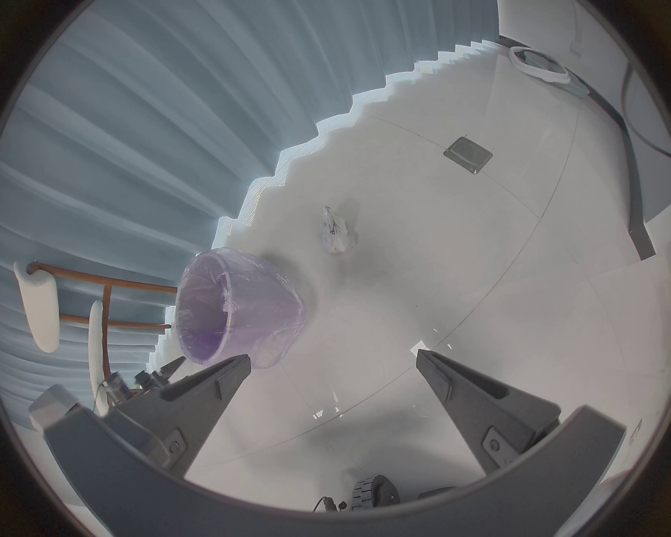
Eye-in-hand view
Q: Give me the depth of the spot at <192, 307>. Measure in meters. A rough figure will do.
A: 0.36 meters
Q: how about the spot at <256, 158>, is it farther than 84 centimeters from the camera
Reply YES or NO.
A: NO
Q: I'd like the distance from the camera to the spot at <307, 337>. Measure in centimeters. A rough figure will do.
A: 47 centimeters
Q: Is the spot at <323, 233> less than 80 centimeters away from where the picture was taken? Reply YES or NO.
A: YES
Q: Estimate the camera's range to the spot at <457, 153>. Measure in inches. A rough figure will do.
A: 17 inches
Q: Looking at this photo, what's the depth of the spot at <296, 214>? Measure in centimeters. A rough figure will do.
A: 58 centimeters
